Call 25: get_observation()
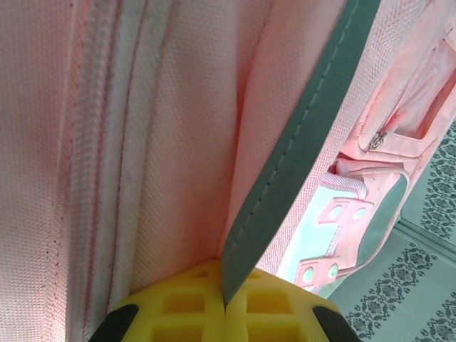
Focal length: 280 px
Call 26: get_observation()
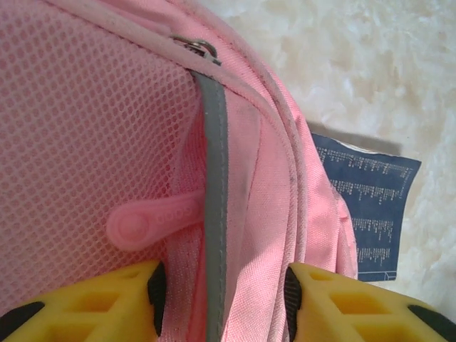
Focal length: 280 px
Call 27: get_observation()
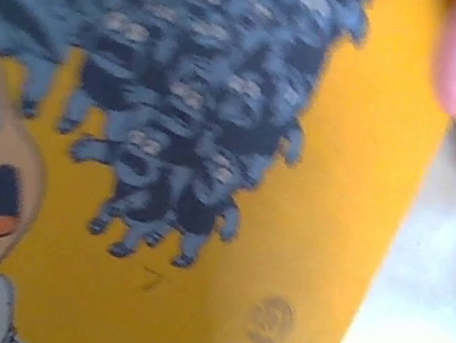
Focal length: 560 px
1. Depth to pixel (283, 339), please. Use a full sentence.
From the viewpoint of this photo, pixel (283, 339) is 11.1 cm away.
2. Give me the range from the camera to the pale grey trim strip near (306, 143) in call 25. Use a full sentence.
Along the camera's viewing axis, the pale grey trim strip near (306, 143) in call 25 is 6.3 cm out.
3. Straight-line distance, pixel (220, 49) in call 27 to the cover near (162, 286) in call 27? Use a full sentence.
The 3D distance between pixel (220, 49) in call 27 and the cover near (162, 286) in call 27 comes to 3.9 cm.
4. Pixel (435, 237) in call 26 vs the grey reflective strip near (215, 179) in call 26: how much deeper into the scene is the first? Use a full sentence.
Taking the grey reflective strip near (215, 179) in call 26 as the reference, pixel (435, 237) in call 26 is farther away by 25.6 cm.
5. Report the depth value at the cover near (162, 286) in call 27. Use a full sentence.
From where the picture was taken, the cover near (162, 286) in call 27 is about 9.2 cm away.
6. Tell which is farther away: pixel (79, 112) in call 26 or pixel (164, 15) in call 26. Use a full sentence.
Checking pixel (79, 112) in call 26 against pixel (164, 15) in call 26, the farther from the camera turns out to be pixel (164, 15) in call 26.
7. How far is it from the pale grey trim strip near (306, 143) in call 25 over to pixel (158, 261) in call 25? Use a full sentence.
The straight-line distance between the pale grey trim strip near (306, 143) in call 25 and pixel (158, 261) in call 25 is 5.4 cm.
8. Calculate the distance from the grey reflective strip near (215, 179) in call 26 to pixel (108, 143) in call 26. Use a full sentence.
The grey reflective strip near (215, 179) in call 26 and pixel (108, 143) in call 26 are 3.4 cm apart.
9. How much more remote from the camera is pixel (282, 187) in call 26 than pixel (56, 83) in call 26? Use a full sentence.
Compared with pixel (56, 83) in call 26, pixel (282, 187) in call 26 is farther from the lens by 4.4 cm.
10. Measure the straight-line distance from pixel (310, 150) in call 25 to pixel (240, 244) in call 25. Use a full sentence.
The distance of pixel (310, 150) in call 25 from pixel (240, 244) in call 25 is about 2.8 cm.
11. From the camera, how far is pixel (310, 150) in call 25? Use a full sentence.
The distance between the lens and pixel (310, 150) in call 25 is 6.3 cm.
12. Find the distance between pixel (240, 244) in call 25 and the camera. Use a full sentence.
The estimated depth of pixel (240, 244) in call 25 from the camera is 6.9 cm.
